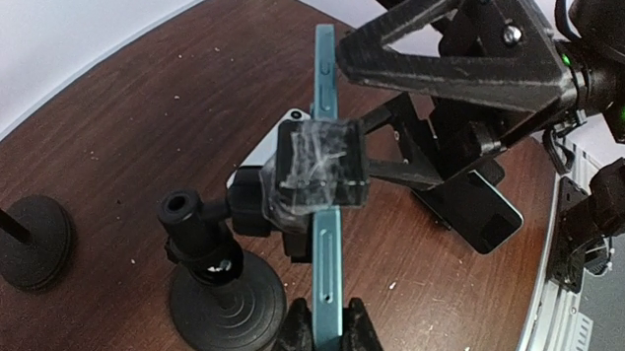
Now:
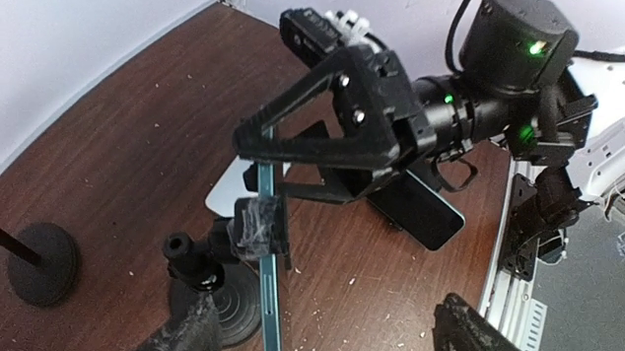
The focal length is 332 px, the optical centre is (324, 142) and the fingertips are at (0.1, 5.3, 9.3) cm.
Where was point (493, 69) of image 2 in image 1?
[613, 27]
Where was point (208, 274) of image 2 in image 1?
[220, 257]
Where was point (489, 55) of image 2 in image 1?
[609, 11]
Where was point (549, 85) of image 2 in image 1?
out of view
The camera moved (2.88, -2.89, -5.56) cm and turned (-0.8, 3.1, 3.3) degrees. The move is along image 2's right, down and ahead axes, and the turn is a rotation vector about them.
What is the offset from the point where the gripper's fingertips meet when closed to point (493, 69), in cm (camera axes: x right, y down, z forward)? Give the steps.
In image 1: (613, 27)
Lens distortion: too large to triangulate
Depth by eye ≈ 18.5 cm
Right of the camera ≈ 10.5 cm
Down from the camera ≈ -4.5 cm
Offset = (right, down, depth) - fingertips = (10.5, -4.5, 18.5) - (0.1, 5.3, 9.3) = (10.4, -9.8, 9.2) cm
Would the fingertips close on that exact spot? no
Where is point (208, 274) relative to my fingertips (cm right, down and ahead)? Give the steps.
In image 1: (220, 257)
Lens distortion: too large to triangulate
Depth by eye ≈ 16.8 cm
Right of the camera ≈ -6.5 cm
Down from the camera ≈ 7.4 cm
Offset = (right, down, depth) - fingertips = (-6.5, 7.4, 16.8) - (0.1, 5.3, 9.3) = (-6.6, 2.1, 7.5) cm
Would the fingertips close on that exact spot? no
